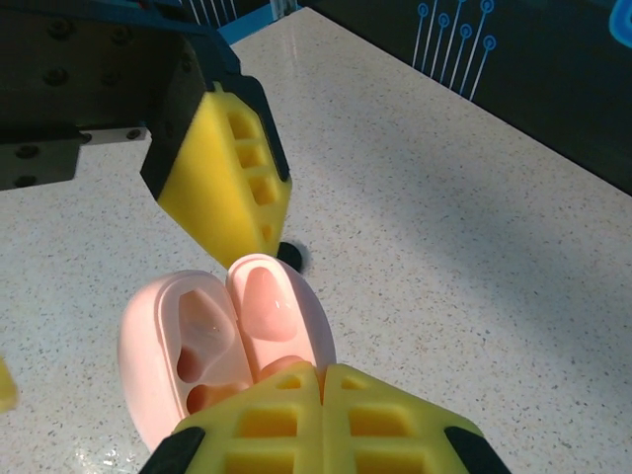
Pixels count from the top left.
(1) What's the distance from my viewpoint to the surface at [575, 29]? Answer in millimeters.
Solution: It's about 398mm away.
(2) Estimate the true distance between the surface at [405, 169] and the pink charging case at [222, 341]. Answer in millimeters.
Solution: About 440mm apart.
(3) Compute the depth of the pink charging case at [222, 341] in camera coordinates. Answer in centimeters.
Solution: Looks like 9.1cm.
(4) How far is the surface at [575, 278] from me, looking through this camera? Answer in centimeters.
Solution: 40.0cm or so.
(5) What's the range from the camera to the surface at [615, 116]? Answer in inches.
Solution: Roughly 16.3in.
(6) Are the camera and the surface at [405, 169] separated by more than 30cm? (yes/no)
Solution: yes
